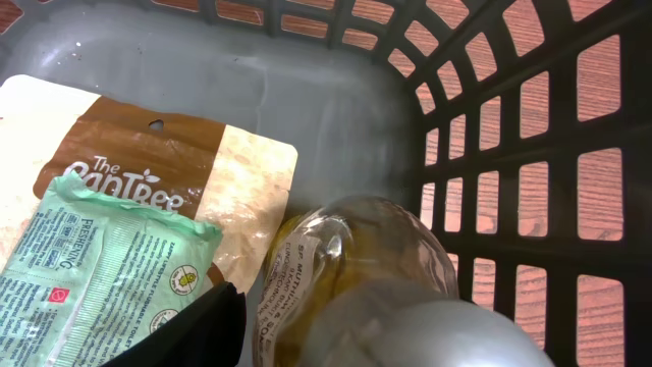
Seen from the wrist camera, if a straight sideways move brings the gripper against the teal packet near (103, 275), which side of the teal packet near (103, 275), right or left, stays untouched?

left

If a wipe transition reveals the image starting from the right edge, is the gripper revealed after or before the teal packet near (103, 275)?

before

